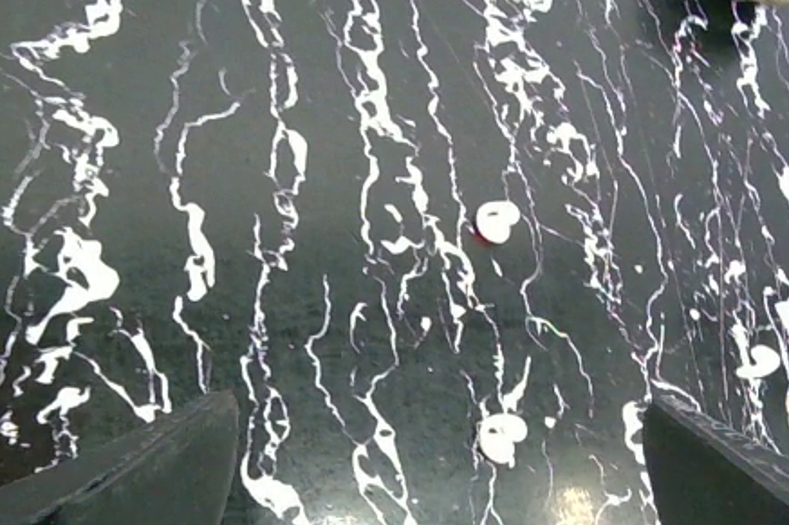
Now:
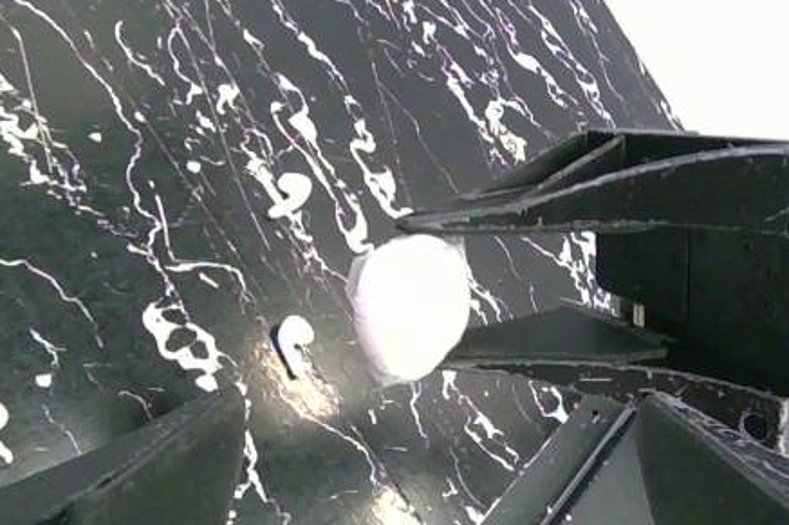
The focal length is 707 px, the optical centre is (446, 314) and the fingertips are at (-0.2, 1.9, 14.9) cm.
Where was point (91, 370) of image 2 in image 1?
[578, 430]
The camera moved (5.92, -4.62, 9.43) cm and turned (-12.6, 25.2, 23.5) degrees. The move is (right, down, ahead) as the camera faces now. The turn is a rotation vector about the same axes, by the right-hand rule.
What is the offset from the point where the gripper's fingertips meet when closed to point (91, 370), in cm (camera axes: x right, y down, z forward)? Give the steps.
Same point in image 1: (578, 430)
Lens distortion: small
Corrected for the turn = (578, 430) rotated by (12.6, -25.2, -23.5) degrees = (273, 278)
Disparity in x = 273 - 91 = 182 px
Pixels from centre = 273 - 446 = -173 px
Depth = (focal length × move right - pixels from centre × move ahead) / disparity = (707 × 5.92 - (-173) × 9.43) / 182 = (4185.44 - (-1631.39)) / 182 = 5816.83 / 182 = 32.0 cm
Right of the camera ≈ -16.3 cm
Down from the camera ≈ 2.6 cm
Offset = (right, down, depth) - fingertips = (-16.3, 2.6, 32.0) - (-0.2, 1.9, 14.9) = (-16.1, 0.7, 17.1) cm
Between the fingers? no
